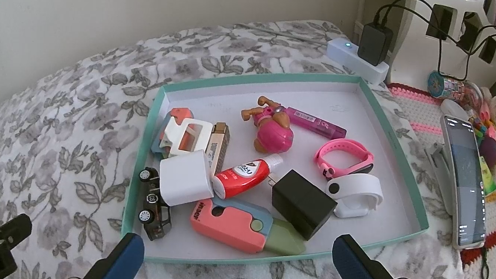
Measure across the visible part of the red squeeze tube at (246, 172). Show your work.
Actual size ≈ 2.2 cm
Endpoints: (243, 164), (253, 186)
Size in the image = √((253 − 243)² + (186 − 164)²) = 24 px
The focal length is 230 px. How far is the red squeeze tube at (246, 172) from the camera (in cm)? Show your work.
Depth = focal length × actual size ÷ size in the image = 230 × 2.2 ÷ 24 = 21.1 cm
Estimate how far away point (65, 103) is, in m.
0.358
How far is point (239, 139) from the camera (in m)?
0.267
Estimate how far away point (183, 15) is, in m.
0.473
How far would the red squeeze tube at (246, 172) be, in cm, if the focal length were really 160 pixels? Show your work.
Depth = focal length × actual size ÷ size in the image = 160 × 2.2 ÷ 24 = 14.7 cm
